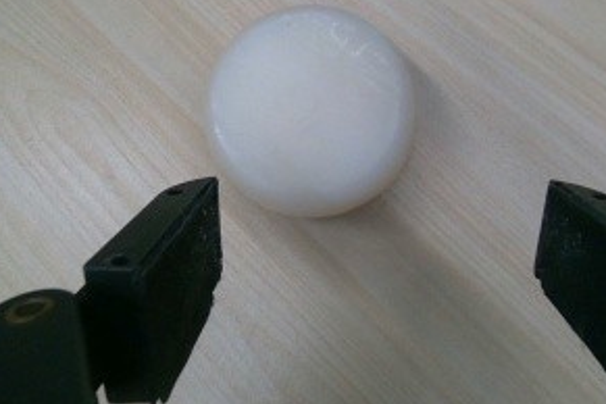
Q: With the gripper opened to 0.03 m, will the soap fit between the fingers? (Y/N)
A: N
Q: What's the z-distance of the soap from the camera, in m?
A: The estimated depth of the soap from the camera is 0.133 m.
